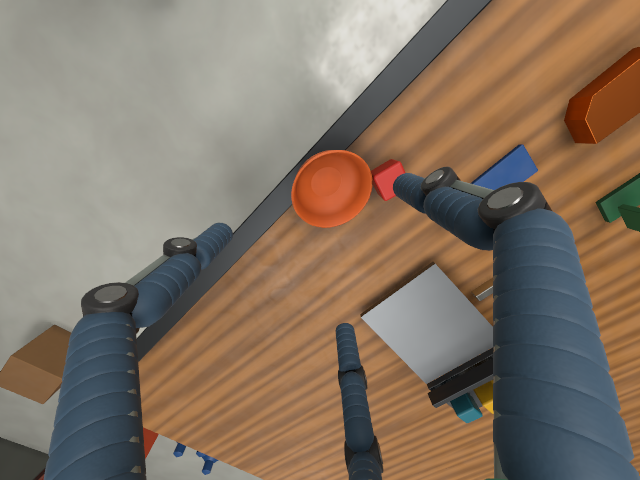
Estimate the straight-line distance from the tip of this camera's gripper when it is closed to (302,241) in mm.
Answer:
217

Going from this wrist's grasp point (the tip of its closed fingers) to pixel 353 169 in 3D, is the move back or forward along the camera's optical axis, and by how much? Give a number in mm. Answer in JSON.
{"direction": "forward", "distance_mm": 149}

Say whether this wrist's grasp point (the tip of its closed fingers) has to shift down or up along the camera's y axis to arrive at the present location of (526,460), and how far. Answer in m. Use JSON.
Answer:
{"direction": "down", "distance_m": 0.020}

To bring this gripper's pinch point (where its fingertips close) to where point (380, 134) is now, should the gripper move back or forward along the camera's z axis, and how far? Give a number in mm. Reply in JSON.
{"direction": "forward", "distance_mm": 149}

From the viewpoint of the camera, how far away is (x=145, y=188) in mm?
1190

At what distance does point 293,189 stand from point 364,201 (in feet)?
0.34

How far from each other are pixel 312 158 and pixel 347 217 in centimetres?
10.5

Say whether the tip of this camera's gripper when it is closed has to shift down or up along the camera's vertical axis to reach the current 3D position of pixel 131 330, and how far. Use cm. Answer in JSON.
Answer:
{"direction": "down", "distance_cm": 1.8}

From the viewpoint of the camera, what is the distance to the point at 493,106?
0.30 meters

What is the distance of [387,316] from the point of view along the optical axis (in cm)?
41.4

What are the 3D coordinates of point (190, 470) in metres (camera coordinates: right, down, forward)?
(-1.337, 2.380, 2.385)

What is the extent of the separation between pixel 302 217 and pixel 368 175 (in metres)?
0.10

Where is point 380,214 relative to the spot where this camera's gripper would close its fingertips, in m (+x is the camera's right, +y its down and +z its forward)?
(0.093, -0.052, 0.196)

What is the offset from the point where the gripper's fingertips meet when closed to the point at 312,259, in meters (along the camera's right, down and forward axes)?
(-0.015, 0.022, 0.229)

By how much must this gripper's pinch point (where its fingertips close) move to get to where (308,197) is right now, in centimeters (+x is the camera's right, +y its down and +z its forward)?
(-1.9, -7.2, 16.3)

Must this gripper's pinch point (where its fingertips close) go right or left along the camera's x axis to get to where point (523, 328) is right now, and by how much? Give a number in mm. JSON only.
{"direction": "right", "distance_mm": 36}

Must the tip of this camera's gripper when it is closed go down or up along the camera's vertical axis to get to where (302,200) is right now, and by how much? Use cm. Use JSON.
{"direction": "up", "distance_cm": 6.7}

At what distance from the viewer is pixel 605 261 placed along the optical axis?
0.40 m

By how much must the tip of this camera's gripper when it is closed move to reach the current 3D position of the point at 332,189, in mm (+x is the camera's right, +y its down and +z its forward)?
(16, -85, 170)

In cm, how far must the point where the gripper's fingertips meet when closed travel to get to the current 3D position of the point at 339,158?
18.2
